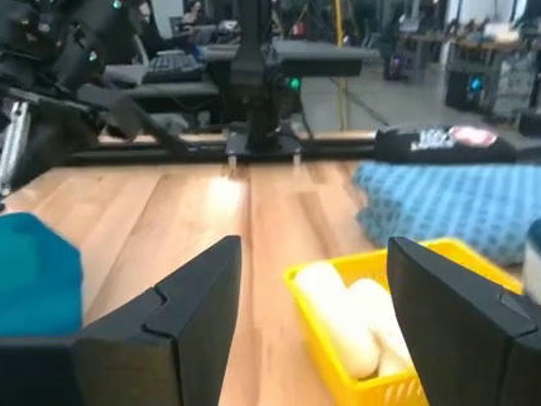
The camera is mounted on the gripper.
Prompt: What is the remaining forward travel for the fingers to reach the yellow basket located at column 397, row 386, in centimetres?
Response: 7.1

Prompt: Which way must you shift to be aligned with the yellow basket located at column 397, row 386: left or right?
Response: right

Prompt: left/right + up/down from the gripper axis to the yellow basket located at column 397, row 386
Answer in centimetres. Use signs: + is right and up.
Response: 5.1, -12.5

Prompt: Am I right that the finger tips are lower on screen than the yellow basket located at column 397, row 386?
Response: no

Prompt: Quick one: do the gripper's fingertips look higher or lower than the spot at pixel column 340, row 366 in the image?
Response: higher

